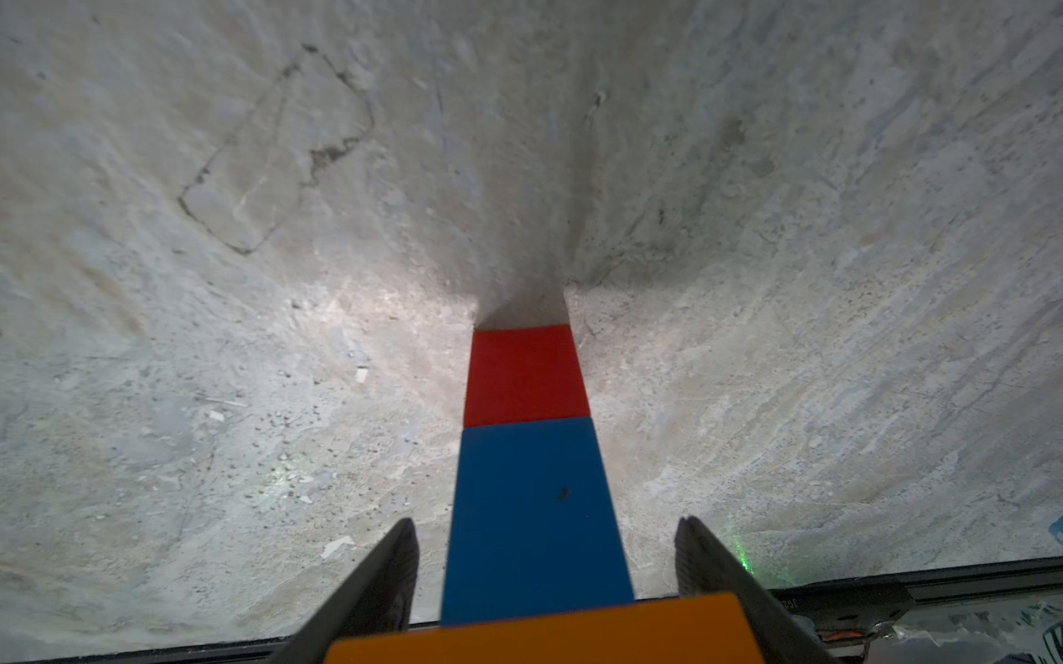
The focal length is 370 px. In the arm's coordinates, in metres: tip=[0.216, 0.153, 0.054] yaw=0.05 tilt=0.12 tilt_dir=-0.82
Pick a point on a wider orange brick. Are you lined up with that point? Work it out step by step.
Wider orange brick: pixel (546, 632)
Where the gripper would land: (533, 395)
Gap right in the picture ≈ -0.003 m
Gap up in the picture ≈ 0.028 m (measured in the arm's xy plane; from this camera angle, the point appears below the landing spot)
Picture right, in the arm's axes = (cos(yaw), sin(yaw)) = (cos(0.05), sin(0.05)) = (0.999, 0.050)
Picture up, in the arm's axes = (-sin(yaw), cos(yaw)) = (-0.050, 0.999)
Move = gap right × picture right + gap up × picture up = -0.003 × (0.999, 0.050) + 0.028 × (-0.050, 0.999) = (-0.004, 0.028) m
New position = tip + move = (0.216, 0.153) + (-0.004, 0.028) = (0.212, 0.181) m
Length of the move = √((-0.004)² + 0.028²) = 0.028 m
Lined up (within 0.02 m)? 0.028 ≥ 0.02, so no
